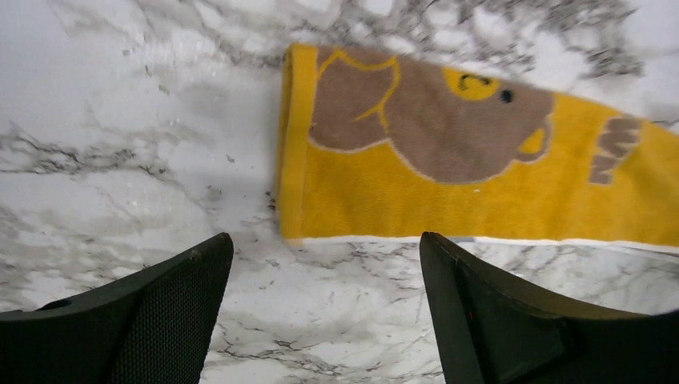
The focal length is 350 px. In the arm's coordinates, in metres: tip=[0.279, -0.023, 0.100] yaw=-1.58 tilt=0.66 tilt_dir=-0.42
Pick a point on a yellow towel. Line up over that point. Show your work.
Yellow towel: pixel (425, 147)
Going straight down, the gripper lands at: (291, 190)
Error right in the picture ≈ 0.101 m
Error up in the picture ≈ 0.023 m
Picture right, in the arm's axes = (cos(yaw), sin(yaw)) = (cos(-1.58), sin(-1.58)) = (-0.009, -1.000)
Picture up, in the arm's axes = (-sin(yaw), cos(yaw)) = (1.000, -0.009)
Move = error right × picture right + error up × picture up = 0.101 × (-0.009, -1.000) + 0.023 × (1.000, -0.009) = (0.022, -0.101) m
Target = tip + move = (0.279, -0.023) + (0.022, -0.101) = (0.301, -0.124) m
Length of the move = √(0.022² + (-0.101)²) = 0.103 m
Lined up before moving (within 0.02 m)? 0.103 ≥ 0.02, so no
